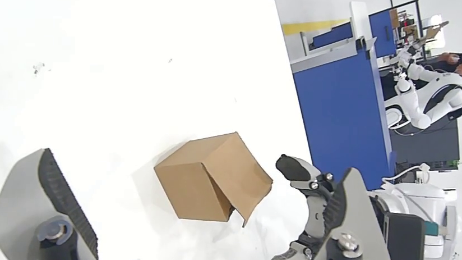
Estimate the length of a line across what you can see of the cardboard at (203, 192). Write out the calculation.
True size: about 12.2 cm
Opposite edges: (176, 213), (252, 156)
Size in the image = sqrt((252 - 176)^2 + (213 - 156)^2) = 95 px
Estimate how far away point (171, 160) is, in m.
0.327
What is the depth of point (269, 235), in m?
0.544
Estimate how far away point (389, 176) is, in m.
1.138
